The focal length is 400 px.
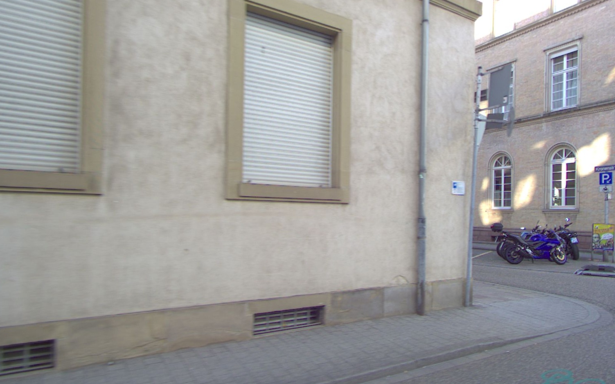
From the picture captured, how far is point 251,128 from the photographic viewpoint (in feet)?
16.4

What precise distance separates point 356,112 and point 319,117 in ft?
1.77

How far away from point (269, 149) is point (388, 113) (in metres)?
1.89

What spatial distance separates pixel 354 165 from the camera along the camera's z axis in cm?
555

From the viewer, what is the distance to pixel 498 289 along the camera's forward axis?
7868 mm

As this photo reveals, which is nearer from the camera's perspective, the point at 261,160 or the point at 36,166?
the point at 36,166

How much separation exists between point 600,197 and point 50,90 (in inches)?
609

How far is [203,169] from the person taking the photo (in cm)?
455

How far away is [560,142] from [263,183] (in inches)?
669

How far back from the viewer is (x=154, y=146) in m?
4.30

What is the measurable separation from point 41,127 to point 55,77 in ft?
1.59

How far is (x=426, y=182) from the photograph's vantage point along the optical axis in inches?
245

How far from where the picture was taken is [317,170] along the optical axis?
5468 mm

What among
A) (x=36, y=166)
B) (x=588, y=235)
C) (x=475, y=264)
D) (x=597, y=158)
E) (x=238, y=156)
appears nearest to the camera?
(x=36, y=166)

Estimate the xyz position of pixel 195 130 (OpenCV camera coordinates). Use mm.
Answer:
(-1208, -640, 4508)

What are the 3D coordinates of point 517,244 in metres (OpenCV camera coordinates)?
(6.87, 1.66, 12.68)

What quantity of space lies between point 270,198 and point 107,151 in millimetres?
1774

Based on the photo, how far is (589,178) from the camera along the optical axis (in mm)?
15752

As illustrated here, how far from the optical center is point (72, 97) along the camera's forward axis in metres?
4.00

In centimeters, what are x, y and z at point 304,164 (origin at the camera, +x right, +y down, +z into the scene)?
(-3, -35, 536)

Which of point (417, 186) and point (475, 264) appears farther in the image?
point (475, 264)

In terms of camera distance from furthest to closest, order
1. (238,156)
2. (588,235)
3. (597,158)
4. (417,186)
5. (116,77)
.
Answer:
(597,158) > (588,235) > (417,186) > (238,156) > (116,77)

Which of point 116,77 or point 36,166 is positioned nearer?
point 36,166
